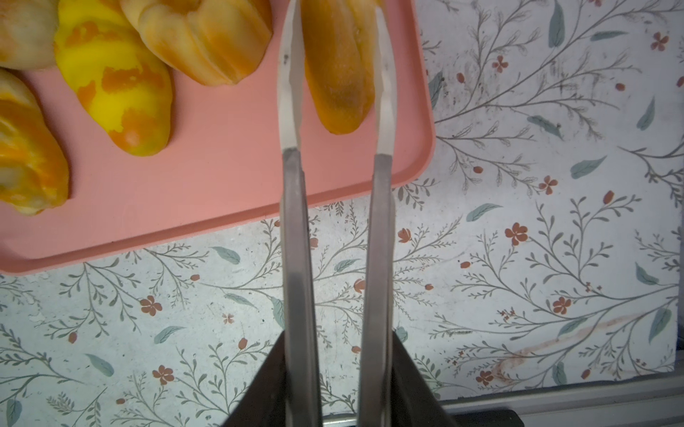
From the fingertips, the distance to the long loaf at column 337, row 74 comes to 14 cm.
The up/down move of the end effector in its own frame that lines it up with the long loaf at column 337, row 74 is 9 cm up.
